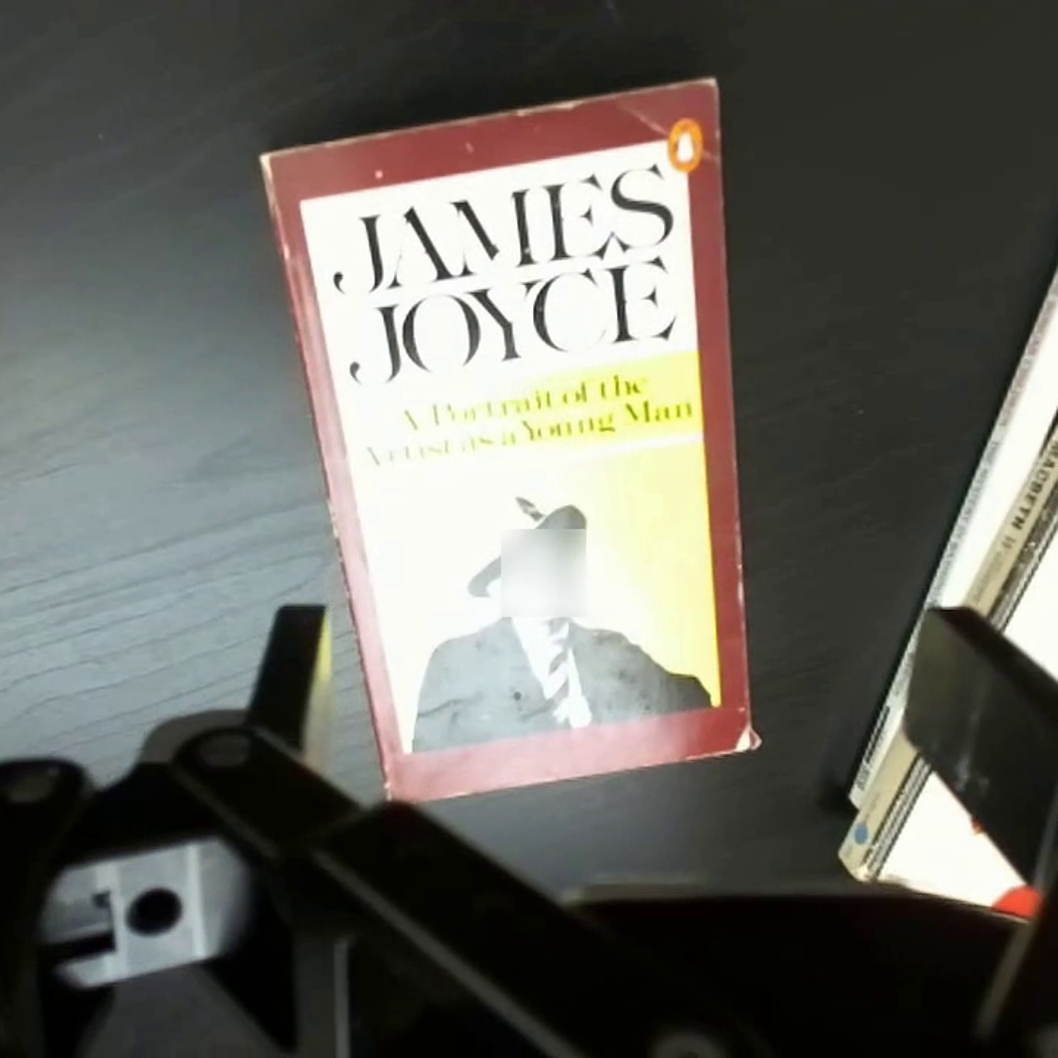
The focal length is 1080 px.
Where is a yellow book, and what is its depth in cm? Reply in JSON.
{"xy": [523, 397], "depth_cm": 26.2}
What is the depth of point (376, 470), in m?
0.269
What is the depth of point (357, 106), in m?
0.258
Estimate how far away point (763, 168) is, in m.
0.266
